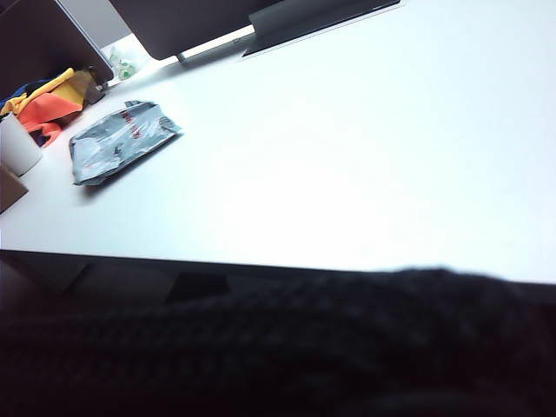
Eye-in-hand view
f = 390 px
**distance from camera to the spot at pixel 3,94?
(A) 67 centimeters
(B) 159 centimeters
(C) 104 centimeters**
(B)

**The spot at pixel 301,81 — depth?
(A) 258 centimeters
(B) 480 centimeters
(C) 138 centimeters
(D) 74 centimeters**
(D)

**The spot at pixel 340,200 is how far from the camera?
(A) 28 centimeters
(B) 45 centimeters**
(B)

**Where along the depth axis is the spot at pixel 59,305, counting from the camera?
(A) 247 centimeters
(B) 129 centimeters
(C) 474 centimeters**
(A)

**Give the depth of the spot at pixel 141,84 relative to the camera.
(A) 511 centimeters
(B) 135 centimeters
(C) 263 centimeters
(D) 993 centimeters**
(B)

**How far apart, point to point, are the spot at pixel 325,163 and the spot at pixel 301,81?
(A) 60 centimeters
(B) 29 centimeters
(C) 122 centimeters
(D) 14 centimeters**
(B)

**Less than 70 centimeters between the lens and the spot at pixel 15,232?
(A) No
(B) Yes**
(A)

